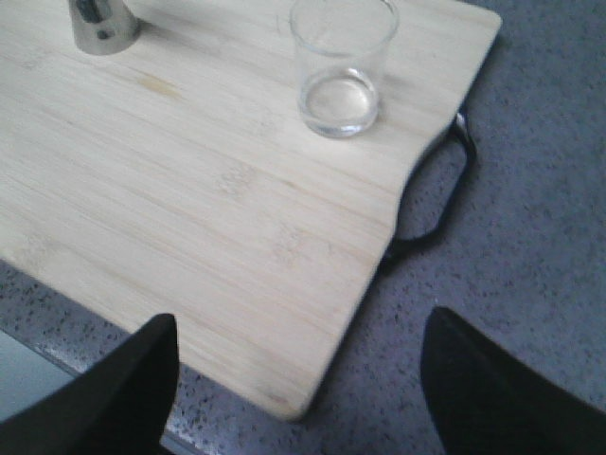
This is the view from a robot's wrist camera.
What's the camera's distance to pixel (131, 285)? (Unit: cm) 21.2 cm
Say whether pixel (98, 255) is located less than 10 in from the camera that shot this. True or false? True
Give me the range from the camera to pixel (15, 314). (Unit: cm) 22.1 cm
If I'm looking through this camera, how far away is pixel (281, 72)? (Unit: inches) 10.9 in
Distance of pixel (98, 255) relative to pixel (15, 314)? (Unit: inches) 1.9 in
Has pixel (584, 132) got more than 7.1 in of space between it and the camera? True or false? True
